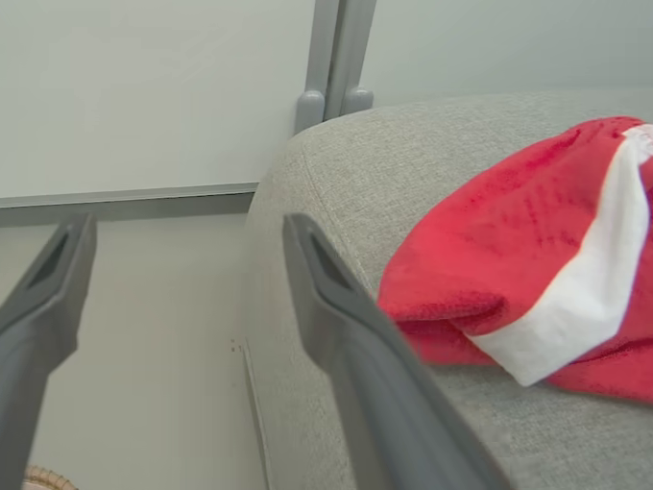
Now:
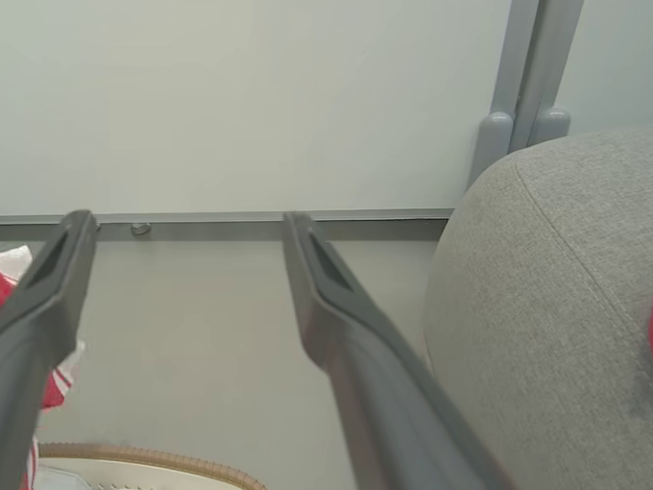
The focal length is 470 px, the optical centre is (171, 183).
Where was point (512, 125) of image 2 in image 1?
[324, 102]
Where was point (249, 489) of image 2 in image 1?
[53, 486]
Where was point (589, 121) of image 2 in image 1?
[389, 95]
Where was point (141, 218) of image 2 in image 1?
out of view
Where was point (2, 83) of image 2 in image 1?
out of view
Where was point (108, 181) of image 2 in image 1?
out of view
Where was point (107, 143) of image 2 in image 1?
out of view
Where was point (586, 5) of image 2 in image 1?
out of view
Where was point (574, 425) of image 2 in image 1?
[324, 392]
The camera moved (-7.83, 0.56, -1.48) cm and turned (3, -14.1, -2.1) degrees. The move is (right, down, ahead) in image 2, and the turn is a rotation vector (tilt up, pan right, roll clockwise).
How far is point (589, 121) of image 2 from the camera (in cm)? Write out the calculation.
In image 1: (389, 95)
Lens distortion: too large to triangulate
Depth ≈ 64.1 cm
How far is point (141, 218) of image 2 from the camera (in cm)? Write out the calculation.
In image 1: out of view, so can't triangulate
Depth ≈ 88.3 cm
